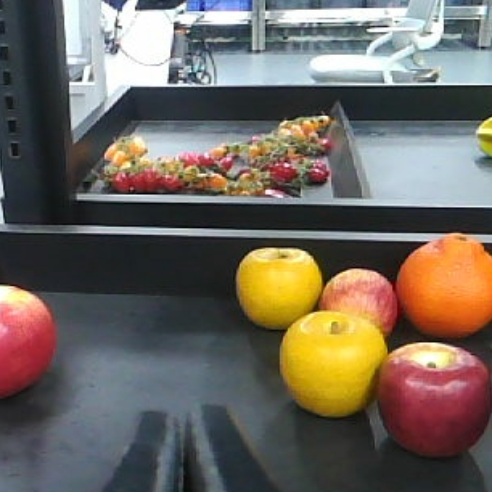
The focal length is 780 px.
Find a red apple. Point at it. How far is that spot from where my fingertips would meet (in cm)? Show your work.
Where the fingertips would meet: pixel (180, 470), depth ≈ 12.0 cm
Red apple: pixel (359, 290), depth ≈ 71.0 cm
Ahead = object depth − fingertip depth = 71.0 − 12.0 = 59.0 cm
Right of the fingertips ≈ 16.3 cm
Down from the fingertips ≈ -1.6 cm
Straight-line distance = √(ahead² + right² + down²) = √(59.0² + 16.3² + (-1.6)²) = 61.2 cm
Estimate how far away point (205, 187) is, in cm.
116.5
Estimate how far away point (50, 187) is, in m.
0.880
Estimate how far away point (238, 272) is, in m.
0.768
